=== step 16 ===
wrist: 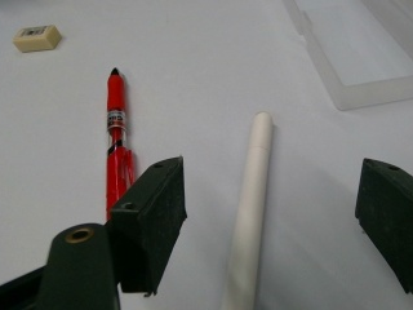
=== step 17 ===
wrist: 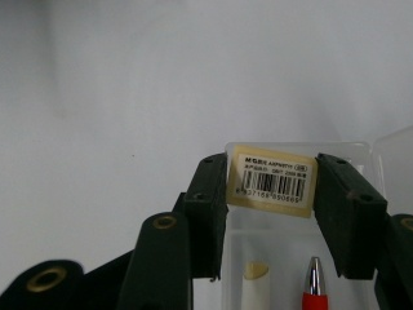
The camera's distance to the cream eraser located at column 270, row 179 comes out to 8.6 centimeters.
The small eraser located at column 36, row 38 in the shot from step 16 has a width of 2.2 centimeters.
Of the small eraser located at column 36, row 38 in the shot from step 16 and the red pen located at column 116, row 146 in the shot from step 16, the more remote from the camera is the small eraser.
